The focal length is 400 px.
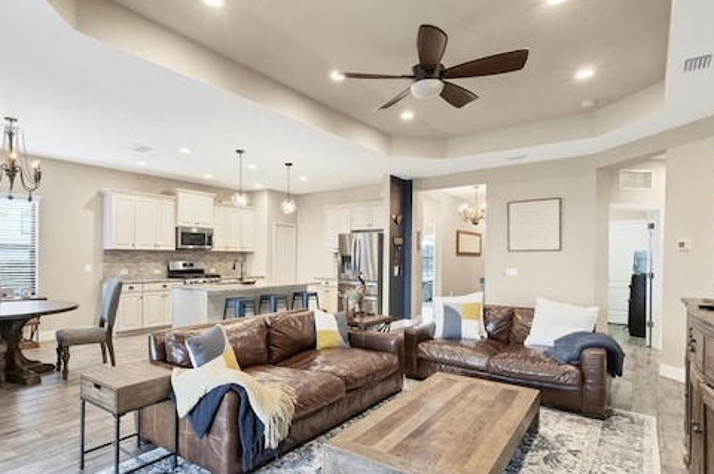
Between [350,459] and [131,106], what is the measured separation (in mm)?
3757

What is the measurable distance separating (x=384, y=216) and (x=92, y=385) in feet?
18.0

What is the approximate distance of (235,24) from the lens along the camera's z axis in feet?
10.1

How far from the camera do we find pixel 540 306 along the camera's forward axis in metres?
4.39

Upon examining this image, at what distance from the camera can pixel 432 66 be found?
2.90 meters

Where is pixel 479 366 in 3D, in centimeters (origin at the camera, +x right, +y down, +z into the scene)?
(115, 123, 389)

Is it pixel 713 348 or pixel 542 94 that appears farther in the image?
pixel 542 94

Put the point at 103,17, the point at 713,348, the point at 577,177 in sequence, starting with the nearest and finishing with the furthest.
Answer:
the point at 713,348 < the point at 103,17 < the point at 577,177

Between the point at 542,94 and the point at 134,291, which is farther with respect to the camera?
the point at 134,291

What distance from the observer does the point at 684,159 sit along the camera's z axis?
181 inches

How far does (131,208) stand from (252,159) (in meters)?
2.44

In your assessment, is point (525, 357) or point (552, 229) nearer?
point (525, 357)

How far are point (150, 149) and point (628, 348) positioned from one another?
7.39 metres

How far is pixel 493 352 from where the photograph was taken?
4048mm

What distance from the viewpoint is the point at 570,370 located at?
3.53 metres

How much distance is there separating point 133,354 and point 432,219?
6.44 metres

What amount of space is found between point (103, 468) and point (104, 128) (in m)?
3.73

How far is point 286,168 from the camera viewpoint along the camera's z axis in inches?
268

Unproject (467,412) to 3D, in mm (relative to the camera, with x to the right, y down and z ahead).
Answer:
(681, 1096, 2543)

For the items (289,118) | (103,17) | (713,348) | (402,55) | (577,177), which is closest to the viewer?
(713,348)

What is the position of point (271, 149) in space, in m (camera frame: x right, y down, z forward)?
(-1.19, -1.20, 5.51)

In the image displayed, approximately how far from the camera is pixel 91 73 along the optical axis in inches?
126

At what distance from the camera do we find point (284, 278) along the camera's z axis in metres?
9.42
